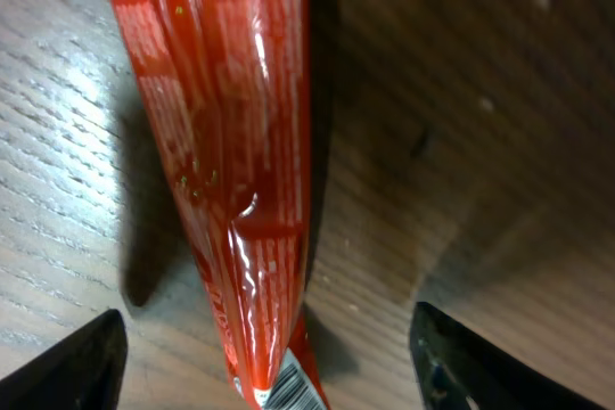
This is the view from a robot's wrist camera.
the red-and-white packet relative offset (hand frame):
Left 0 inches, up 3 inches, back 0 inches.
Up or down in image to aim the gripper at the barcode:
Down.
